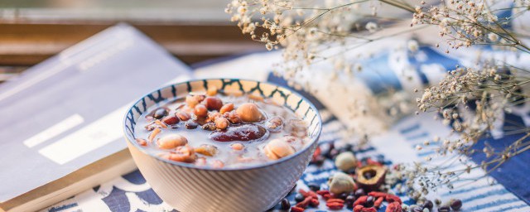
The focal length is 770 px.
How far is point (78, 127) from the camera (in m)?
0.548
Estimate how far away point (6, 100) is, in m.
0.568
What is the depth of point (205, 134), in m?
0.467
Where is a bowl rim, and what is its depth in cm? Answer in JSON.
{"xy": [225, 169], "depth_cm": 42.0}
